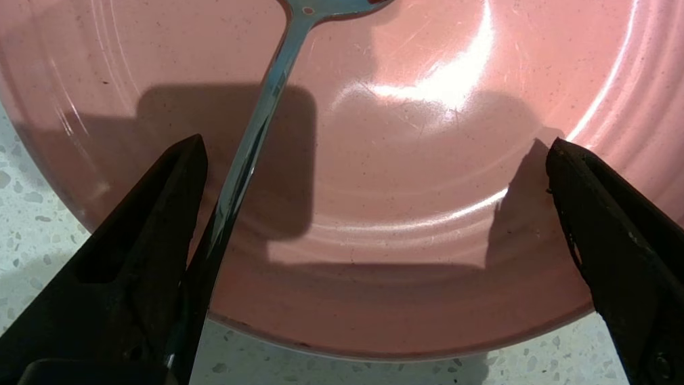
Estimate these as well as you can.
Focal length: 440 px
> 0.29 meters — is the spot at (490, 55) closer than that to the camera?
Yes.
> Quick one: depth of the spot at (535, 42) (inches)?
Around 5.0 inches.
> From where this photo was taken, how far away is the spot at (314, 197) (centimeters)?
Around 12.1 centimeters.
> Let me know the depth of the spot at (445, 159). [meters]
Around 0.123 meters.
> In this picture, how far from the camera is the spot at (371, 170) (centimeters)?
Around 12.2 centimeters.
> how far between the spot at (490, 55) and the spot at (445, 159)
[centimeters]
Around 3.3 centimeters.
